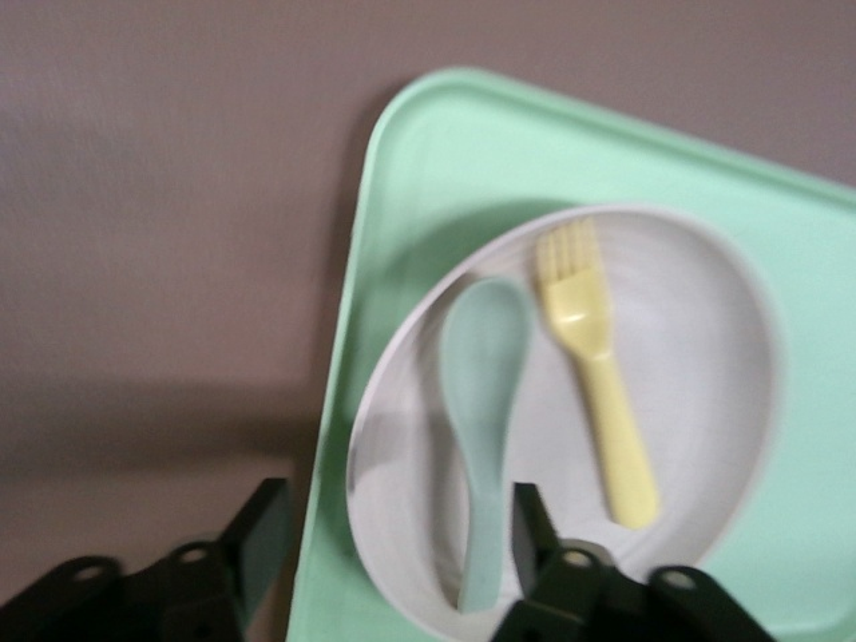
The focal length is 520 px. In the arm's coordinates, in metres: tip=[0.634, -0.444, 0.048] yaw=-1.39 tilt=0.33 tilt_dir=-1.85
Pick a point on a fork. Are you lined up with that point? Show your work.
Fork: at (571, 280)
Going straight down, the gripper lands at: (378, 473)
Error right in the picture ≈ 0.078 m
Error up in the picture ≈ 0.068 m
Picture right, in the arm's axes = (cos(yaw), sin(yaw)) = (cos(-1.39), sin(-1.39)) = (0.180, -0.984)
Picture up, in the arm's axes = (-sin(yaw), cos(yaw)) = (0.984, 0.180)
Move = error right × picture right + error up × picture up = 0.078 × (0.180, -0.984) + 0.068 × (0.984, 0.180) = (0.081, -0.065) m
Goal = tip + move = (0.634, -0.444) + (0.081, -0.065) = (0.715, -0.509) m
Length of the move = √(0.081² + (-0.065)²) = 0.104 m
Lined up (within 0.02 m)? 0.104 ≥ 0.02, so no
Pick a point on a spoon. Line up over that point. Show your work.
Spoon: at (488, 320)
Going straight down, the gripper lands at: (378, 473)
Error right in the picture ≈ 0.042 m
Error up in the picture ≈ 0.056 m
Picture right, in the arm's axes = (cos(yaw), sin(yaw)) = (cos(-1.39), sin(-1.39)) = (0.180, -0.984)
Picture up, in the arm's axes = (-sin(yaw), cos(yaw)) = (0.984, 0.180)
Move = error right × picture right + error up × picture up = 0.042 × (0.180, -0.984) + 0.056 × (0.984, 0.180) = (0.063, -0.031) m
Goal = tip + move = (0.634, -0.444) + (0.063, -0.031) = (0.697, -0.475) m
Length of the move = √(0.063² + (-0.031)²) = 0.070 m
Already lined up (within 0.02 m)? 0.070 ≥ 0.02, so no
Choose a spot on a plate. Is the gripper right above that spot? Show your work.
Plate: at (693, 327)
Going straight down, the gripper lands at: (378, 473)
Error right in the picture ≈ 0.142 m
Error up in the picture ≈ 0.043 m
Picture right, in the arm's axes = (cos(yaw), sin(yaw)) = (cos(-1.39), sin(-1.39)) = (0.180, -0.984)
Picture up, in the arm's axes = (-sin(yaw), cos(yaw)) = (0.984, 0.180)
Move = error right × picture right + error up × picture up = 0.142 × (0.180, -0.984) + 0.043 × (0.984, 0.180) = (0.068, -0.132) m
Goal = tip + move = (0.634, -0.444) + (0.068, -0.132) = (0.702, -0.576) m
Length of the move = √(0.068² + (-0.132)²) = 0.148 m
Lined up (within 0.02 m)? 0.148 ≥ 0.02, so no
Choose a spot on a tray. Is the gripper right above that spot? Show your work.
Tray: at (476, 153)
Going straight down, the gripper lands at: (378, 473)
Error right in the picture ≈ 0.041 m
Error up in the picture ≈ 0.115 m
Picture right, in the arm's axes = (cos(yaw), sin(yaw)) = (cos(-1.39), sin(-1.39)) = (0.180, -0.984)
Picture up, in the arm's axes = (-sin(yaw), cos(yaw)) = (0.984, 0.180)
Move = error right × picture right + error up × picture up = 0.041 × (0.180, -0.984) + 0.115 × (0.984, 0.180) = (0.121, -0.020) m
Goal = tip + move = (0.634, -0.444) + (0.121, -0.020) = (0.755, -0.464) m
Length of the move = √(0.121² + (-0.020)²) = 0.123 m
Lined up (within 0.02 m)? 0.123 ≥ 0.02, so no
